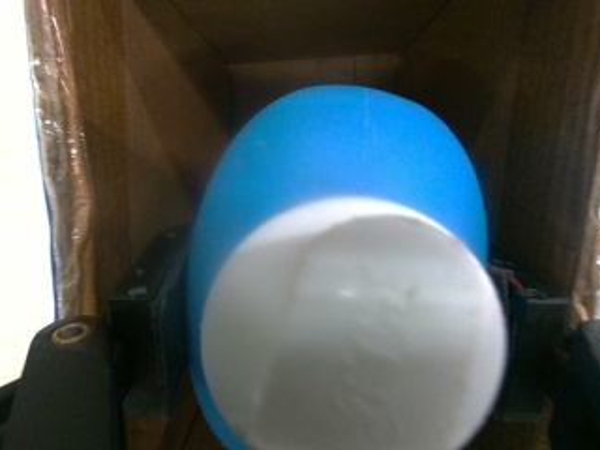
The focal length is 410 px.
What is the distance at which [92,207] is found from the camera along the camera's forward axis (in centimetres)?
7.8

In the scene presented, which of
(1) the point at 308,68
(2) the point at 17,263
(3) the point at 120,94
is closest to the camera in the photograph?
(3) the point at 120,94

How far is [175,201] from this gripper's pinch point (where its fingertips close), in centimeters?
4.7

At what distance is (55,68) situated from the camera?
0.069 m

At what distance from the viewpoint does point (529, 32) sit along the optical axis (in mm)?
91

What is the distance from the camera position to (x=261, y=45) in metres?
0.187

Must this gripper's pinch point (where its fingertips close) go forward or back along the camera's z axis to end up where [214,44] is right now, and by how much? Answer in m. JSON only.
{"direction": "forward", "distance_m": 0.064}

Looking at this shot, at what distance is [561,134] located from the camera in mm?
79

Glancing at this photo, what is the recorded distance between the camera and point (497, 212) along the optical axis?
0.090 m

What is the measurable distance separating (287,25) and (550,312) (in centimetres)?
13.9

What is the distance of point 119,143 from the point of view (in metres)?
0.091

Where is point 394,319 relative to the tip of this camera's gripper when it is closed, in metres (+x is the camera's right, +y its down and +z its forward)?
(0.011, 0.006, -0.055)

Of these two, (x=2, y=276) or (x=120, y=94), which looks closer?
(x=120, y=94)

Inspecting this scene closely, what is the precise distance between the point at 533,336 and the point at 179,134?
11.5 centimetres

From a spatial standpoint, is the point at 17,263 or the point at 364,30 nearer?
the point at 364,30

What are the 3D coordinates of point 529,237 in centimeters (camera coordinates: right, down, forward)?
(4.2, 0.2, 7.6)

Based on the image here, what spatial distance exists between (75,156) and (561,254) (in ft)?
0.280

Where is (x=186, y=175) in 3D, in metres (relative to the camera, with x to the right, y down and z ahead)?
(-0.039, -0.017, 0.138)

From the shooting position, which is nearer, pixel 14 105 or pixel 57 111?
pixel 57 111

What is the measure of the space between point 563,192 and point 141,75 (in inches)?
3.92

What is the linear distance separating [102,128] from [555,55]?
0.092 m

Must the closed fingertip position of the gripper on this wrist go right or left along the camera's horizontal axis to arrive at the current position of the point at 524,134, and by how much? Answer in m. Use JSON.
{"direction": "right", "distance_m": 0.047}

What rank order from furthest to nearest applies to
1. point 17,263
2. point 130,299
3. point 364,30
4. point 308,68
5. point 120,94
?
point 17,263
point 308,68
point 364,30
point 120,94
point 130,299

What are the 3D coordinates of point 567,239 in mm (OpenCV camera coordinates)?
(49, 3, 77)

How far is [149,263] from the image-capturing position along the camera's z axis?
0.078 m

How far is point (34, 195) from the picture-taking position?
0.255 meters
